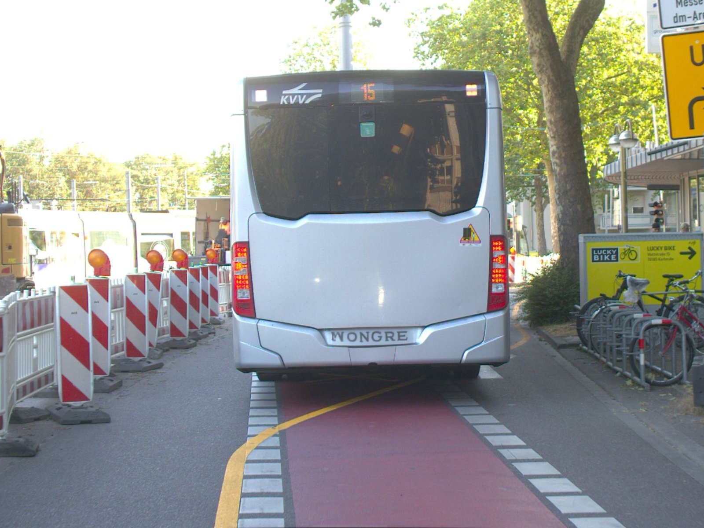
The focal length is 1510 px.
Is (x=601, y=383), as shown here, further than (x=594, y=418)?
Yes

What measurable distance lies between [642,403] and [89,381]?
502 centimetres

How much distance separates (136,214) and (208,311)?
38.3m

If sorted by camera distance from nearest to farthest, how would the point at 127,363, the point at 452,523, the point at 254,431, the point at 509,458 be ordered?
the point at 452,523 < the point at 509,458 < the point at 254,431 < the point at 127,363

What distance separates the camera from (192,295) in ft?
74.7

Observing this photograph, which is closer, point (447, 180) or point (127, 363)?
point (447, 180)

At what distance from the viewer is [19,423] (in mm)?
10927

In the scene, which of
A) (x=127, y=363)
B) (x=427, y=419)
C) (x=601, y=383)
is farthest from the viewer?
(x=127, y=363)

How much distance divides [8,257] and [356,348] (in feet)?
65.8

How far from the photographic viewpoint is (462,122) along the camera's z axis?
13.1m

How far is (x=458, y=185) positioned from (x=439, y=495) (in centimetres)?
453

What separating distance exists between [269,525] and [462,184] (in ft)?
17.9

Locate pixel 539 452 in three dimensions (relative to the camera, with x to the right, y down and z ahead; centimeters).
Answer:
(135, 135, 1085)

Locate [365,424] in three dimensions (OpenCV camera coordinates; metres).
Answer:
(0.11, 1.35, 12.75)

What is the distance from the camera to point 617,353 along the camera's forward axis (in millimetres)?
18528

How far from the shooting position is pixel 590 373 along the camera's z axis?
17.5 meters

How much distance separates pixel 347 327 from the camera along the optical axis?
13.1 m

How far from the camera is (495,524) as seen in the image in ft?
26.7

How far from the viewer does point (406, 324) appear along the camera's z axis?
1311 cm

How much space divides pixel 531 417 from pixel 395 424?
1.26 metres

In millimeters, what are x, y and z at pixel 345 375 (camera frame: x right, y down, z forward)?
(-61, 1006, 13752)

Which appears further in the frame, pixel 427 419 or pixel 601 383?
pixel 601 383

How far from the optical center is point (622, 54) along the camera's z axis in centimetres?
6082
